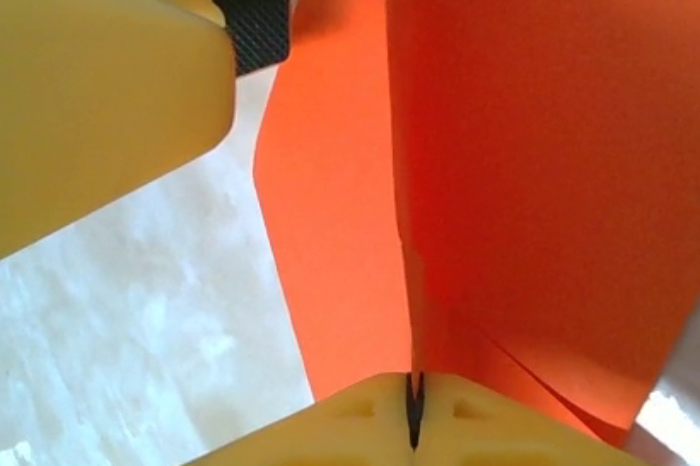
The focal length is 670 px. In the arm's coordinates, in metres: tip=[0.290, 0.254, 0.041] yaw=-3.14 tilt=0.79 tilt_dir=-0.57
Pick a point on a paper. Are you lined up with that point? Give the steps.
Paper: pixel (601, 48)
Where the gripper would land if lowered vertically: (523, 356)
Error right in the picture: about 0.014 m
Error up in the picture: about 0.051 m
Picture right, in the arm's axes = (cos(yaw), sin(yaw)) = (cos(-3.14), sin(-3.14)) = (-1.000, -0.002)
Picture up, in the arm's axes = (-sin(yaw), cos(yaw)) = (0.002, -1.000)
Move = error right * picture right + error up * picture up = 0.014 * (-1.000, -0.002) + 0.051 * (0.002, -1.000) = (-0.014, -0.051) m
Goal = tip + move = (0.290, 0.254) + (-0.014, -0.051) = (0.276, 0.203) m
Distance to move = sqrt((-0.014)^2 + (-0.051)^2) = 0.053 m
Lined up (within 0.02 m)? 0.053 >= 0.02, so no
